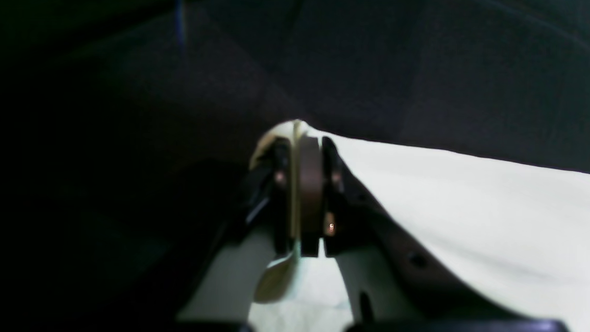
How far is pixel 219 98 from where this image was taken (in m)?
0.210

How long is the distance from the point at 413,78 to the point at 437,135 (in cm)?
5.2

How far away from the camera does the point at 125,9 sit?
0.678 ft

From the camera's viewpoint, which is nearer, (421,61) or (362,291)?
(362,291)

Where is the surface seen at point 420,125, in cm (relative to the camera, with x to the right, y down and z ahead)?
(10.4, -3.3, 23.2)

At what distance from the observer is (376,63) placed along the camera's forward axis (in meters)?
0.230

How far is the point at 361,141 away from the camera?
0.678ft

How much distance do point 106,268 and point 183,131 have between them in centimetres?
10.5

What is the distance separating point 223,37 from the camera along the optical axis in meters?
0.214

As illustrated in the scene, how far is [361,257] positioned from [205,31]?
0.667 feet

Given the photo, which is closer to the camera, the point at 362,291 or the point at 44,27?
the point at 362,291

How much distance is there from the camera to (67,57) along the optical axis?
19.9 cm

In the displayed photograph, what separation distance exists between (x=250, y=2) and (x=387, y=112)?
13.7 cm

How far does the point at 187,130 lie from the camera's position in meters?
0.205

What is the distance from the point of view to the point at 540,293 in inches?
7.86

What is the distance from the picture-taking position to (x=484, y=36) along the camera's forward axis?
0.806 feet

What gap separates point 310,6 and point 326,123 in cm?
9.5

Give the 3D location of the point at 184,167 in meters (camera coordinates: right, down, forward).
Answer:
(-0.078, 0.001, 0.203)

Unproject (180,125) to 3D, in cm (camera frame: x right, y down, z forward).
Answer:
(-8.2, -2.9, 20.5)

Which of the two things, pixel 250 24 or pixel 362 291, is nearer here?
pixel 362 291
